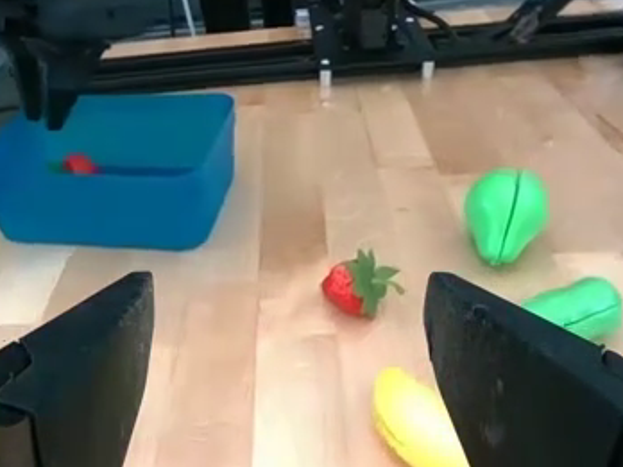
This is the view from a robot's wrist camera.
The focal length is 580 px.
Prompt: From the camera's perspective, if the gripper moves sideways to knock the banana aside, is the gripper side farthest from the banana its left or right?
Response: left

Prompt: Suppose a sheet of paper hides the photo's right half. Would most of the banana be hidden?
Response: yes

